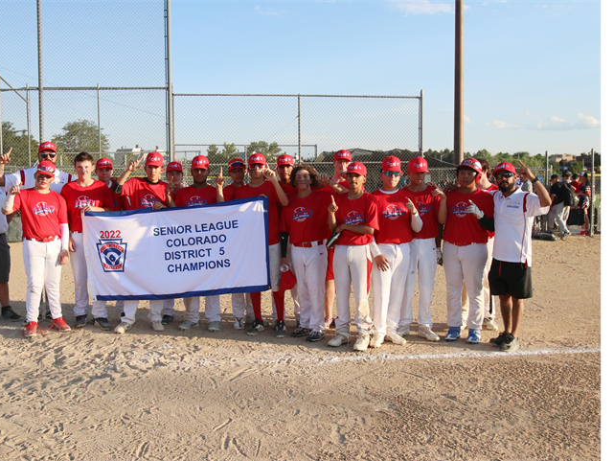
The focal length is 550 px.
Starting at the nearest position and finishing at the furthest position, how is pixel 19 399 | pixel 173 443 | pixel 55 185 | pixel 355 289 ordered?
pixel 173 443 → pixel 19 399 → pixel 355 289 → pixel 55 185

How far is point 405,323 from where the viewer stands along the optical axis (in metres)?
6.26

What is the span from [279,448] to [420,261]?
3124 millimetres

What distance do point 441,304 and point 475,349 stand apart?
2168 millimetres

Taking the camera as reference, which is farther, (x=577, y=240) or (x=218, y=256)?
(x=577, y=240)

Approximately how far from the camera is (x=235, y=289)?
6.33 meters

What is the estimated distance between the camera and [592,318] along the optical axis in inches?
281

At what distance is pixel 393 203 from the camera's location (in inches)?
230

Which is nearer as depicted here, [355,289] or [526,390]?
[526,390]

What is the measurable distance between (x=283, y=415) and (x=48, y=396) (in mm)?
1961

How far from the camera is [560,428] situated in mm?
3976

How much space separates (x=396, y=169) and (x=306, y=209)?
1.04 meters

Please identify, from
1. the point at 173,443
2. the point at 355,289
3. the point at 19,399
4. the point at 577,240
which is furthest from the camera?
the point at 577,240

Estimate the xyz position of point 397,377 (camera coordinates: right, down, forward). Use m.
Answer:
(0.79, 1.30, 4.93)

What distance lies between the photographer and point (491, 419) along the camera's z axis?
4088 mm

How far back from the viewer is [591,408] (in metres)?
4.31

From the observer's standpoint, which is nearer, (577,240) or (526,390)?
(526,390)

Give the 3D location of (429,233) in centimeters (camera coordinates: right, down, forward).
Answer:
(133, 3, 612)

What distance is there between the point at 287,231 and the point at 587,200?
1284 cm

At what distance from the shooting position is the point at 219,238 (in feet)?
20.9

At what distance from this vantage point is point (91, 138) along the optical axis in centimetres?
1264

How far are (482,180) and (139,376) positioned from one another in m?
4.40

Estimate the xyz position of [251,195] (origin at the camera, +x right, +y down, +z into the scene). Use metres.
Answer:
(-0.66, -0.42, 6.48)
